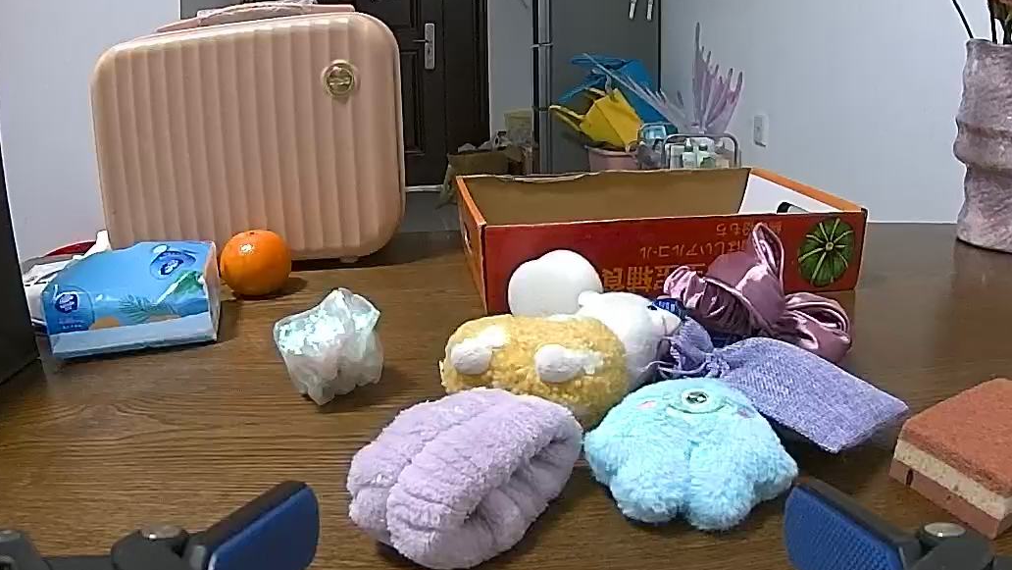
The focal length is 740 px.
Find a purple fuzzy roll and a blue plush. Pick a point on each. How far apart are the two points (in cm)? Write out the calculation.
Purple fuzzy roll: pixel (462, 472), depth ≈ 27.2 cm
Blue plush: pixel (691, 449), depth ≈ 31.0 cm
Gap in the image plane ≈ 9.4 cm
Depth gap = 31.0 − 27.2 = 3.8 cm
Straight-line distance = √(gap in the image plane² + depth gap²) = √(9.4² + 3.8²) = 10.1 cm
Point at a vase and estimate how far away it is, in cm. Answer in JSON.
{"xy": [1007, 122], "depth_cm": 67.3}
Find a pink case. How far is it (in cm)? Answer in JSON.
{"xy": [272, 122], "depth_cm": 61.1}
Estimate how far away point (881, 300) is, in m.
0.575
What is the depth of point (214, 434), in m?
0.374
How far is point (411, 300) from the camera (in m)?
0.584
